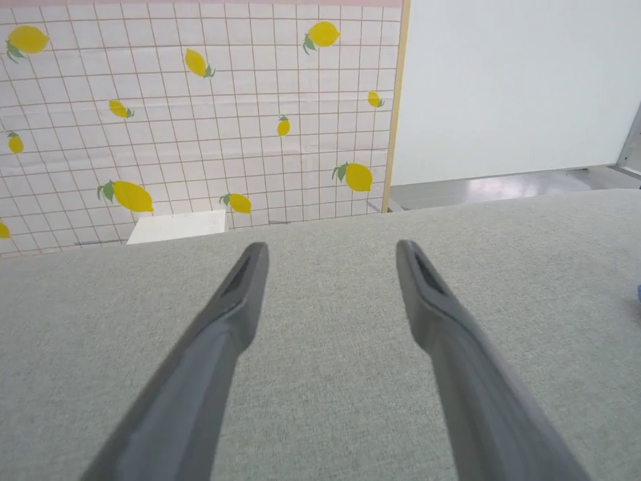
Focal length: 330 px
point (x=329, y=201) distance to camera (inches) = 37.4
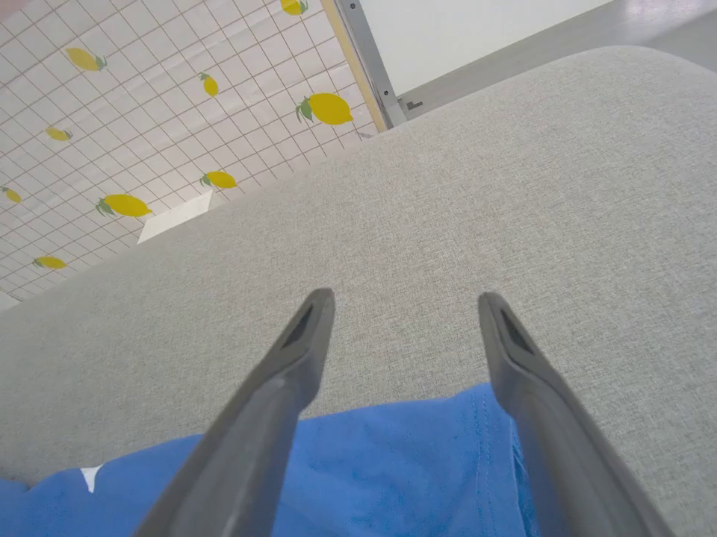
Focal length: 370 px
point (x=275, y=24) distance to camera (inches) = 29.0
